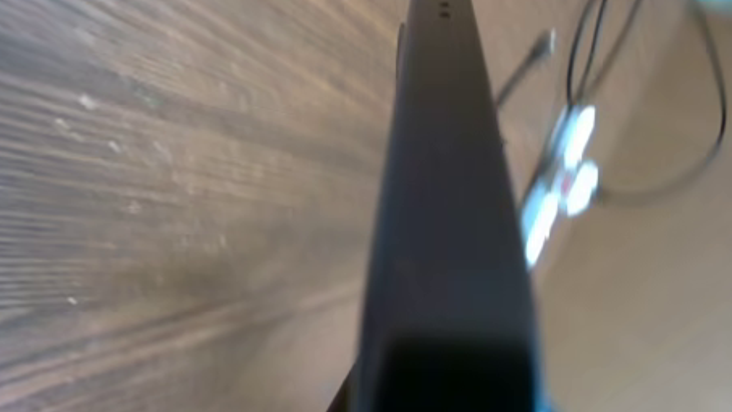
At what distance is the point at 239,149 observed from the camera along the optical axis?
238 mm

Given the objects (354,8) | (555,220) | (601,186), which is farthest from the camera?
(601,186)

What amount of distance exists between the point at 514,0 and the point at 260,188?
239mm

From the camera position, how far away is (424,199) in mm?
60

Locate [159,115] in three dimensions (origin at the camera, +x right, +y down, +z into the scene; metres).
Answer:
(-0.077, -0.034, 0.201)

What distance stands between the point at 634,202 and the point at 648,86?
20.8 cm

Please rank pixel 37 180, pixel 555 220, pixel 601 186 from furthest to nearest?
pixel 601 186 > pixel 555 220 > pixel 37 180

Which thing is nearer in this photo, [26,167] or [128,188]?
[26,167]

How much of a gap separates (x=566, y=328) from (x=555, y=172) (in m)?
0.458

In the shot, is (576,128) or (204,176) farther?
(576,128)

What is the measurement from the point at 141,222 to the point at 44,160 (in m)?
0.048

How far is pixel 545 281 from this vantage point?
3.152 ft

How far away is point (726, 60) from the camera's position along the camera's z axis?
0.831 metres

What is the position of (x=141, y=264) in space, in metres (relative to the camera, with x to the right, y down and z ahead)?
(-0.094, 0.024, 0.226)

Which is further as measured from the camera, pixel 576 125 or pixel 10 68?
pixel 576 125

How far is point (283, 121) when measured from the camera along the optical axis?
0.252m

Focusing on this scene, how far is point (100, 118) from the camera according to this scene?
0.184 metres

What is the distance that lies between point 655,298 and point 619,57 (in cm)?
43.3

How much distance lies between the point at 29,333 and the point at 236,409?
16.2 cm

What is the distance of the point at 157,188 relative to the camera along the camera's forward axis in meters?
0.215

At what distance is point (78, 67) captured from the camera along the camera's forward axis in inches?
6.73

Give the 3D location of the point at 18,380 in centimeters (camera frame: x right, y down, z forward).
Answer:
(-13.1, 6.6, 20.8)

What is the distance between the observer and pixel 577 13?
1.568 feet
